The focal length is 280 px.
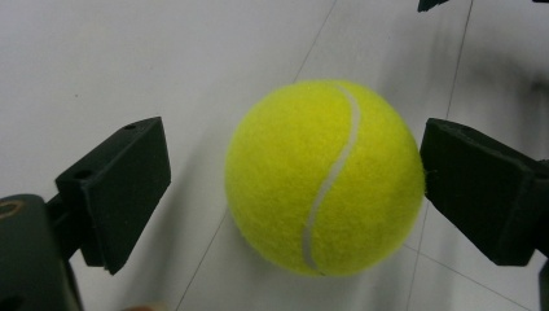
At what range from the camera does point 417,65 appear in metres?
0.18

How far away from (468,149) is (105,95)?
0.462 ft

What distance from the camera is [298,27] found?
171 millimetres

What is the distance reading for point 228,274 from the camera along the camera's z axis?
0.375 feet

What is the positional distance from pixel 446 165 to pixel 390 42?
0.441ft

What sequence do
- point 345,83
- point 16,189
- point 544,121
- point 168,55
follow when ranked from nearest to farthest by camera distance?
point 345,83 < point 16,189 < point 168,55 < point 544,121

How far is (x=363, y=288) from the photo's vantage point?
0.411ft

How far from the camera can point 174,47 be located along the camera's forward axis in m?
0.14

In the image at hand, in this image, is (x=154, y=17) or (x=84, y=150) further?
(x=154, y=17)

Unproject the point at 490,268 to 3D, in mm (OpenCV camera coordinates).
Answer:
(111, 58, 144)

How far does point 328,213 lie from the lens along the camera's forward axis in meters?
0.07

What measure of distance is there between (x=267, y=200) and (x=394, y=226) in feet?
0.12

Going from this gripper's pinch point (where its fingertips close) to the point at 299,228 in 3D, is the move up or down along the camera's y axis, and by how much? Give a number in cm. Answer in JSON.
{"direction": "down", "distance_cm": 2.3}

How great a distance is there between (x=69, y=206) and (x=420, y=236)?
0.479ft

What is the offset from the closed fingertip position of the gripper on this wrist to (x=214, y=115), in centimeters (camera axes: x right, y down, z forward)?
(-3.4, -1.5, 2.9)

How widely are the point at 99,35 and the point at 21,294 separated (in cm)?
13.3

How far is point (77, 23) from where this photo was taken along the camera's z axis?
0.445ft

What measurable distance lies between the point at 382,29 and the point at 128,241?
19.4cm

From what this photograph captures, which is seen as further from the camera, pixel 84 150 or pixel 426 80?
pixel 426 80

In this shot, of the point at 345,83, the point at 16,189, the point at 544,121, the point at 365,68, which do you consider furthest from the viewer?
the point at 544,121

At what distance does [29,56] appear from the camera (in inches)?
4.90

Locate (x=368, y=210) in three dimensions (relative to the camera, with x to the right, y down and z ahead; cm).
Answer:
(2.4, 1.4, 7.1)

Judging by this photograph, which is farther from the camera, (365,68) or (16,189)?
(365,68)

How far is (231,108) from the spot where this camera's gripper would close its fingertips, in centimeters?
4.6

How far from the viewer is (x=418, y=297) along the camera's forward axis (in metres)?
0.13

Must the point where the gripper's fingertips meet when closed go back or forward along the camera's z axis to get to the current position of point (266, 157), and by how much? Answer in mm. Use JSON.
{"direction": "back", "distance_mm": 33}

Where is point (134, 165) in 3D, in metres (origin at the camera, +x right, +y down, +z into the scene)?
(-0.037, 0.002, 0.074)
